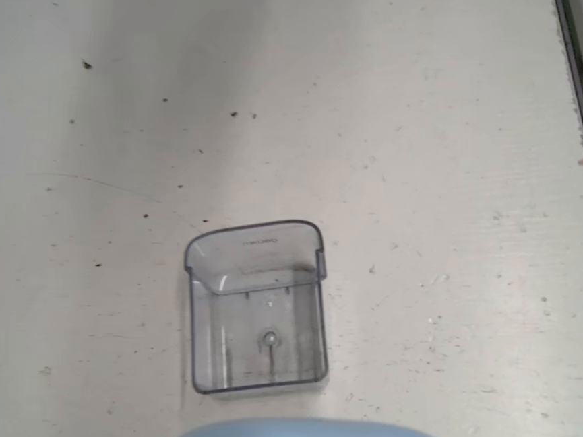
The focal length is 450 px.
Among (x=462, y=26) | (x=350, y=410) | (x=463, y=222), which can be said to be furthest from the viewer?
(x=462, y=26)

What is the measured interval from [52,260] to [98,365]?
0.197 ft

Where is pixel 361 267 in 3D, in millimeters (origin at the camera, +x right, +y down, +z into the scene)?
(31, 22, 202)

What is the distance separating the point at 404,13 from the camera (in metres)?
0.27

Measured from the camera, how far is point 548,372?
174 mm

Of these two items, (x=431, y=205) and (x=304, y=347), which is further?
(x=431, y=205)

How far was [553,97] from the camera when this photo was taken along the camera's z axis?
23.5cm

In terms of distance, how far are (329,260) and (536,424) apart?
0.10 m

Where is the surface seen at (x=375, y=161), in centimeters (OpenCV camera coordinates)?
(4.1, -2.3, 22.8)

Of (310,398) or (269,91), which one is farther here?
(269,91)

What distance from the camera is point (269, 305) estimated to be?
0.648 feet

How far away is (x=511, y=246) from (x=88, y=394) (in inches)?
7.67

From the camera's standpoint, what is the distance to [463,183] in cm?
21.8

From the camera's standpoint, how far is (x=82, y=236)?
0.742ft

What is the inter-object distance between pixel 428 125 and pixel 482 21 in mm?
68

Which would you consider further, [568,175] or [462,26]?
[462,26]

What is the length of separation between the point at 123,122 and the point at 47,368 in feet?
0.42

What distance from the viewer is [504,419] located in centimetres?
16.6

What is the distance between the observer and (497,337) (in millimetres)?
182

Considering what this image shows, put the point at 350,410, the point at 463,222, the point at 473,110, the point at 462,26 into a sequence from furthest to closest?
the point at 462,26 > the point at 473,110 > the point at 463,222 > the point at 350,410

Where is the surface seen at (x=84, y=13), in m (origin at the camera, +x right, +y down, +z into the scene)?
(-0.128, -0.114, 0.304)

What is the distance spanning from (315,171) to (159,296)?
94 millimetres

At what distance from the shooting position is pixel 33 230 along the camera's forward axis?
23.2 centimetres
